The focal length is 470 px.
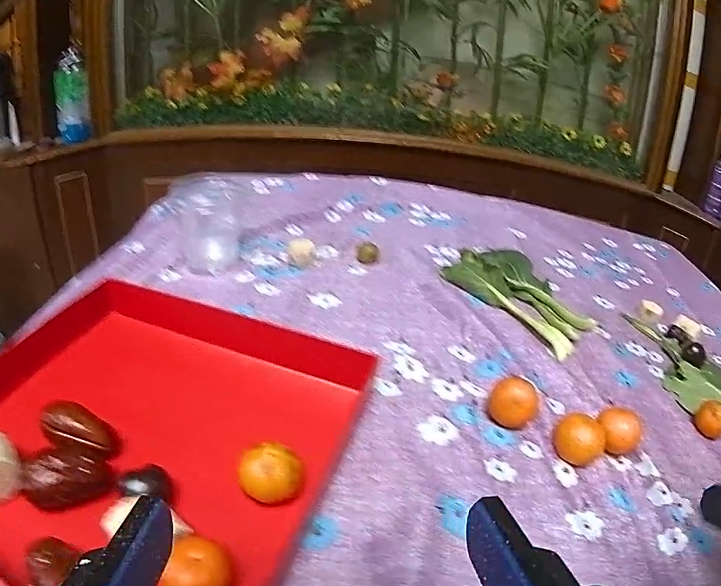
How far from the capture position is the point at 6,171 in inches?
45.03

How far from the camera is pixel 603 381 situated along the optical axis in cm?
36.3

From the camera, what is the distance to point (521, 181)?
1376 millimetres

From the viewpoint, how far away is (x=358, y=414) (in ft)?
0.913

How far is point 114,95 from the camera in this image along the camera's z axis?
1285mm

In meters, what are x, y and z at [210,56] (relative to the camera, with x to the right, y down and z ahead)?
(-0.430, -0.738, 1.262)

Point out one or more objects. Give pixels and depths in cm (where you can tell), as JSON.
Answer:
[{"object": "glass jar", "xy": [211, 234]}, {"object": "red tray", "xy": [199, 349], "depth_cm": 33.6}, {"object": "small olive fruit", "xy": [367, 251], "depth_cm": 50.1}]

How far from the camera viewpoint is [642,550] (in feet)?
0.708

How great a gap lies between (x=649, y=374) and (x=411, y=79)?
3.937 feet

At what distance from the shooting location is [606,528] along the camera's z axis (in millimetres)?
233

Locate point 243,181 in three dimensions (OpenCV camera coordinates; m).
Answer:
(-0.182, -0.183, 0.727)

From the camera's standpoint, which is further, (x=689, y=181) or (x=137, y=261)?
(x=689, y=181)

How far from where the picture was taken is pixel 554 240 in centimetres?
65.6

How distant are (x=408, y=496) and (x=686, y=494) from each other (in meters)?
0.212

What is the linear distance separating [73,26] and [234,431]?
166.7cm

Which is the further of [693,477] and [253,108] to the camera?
[253,108]

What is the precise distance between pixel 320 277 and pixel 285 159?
38.47 inches

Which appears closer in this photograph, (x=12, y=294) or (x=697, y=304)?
(x=697, y=304)
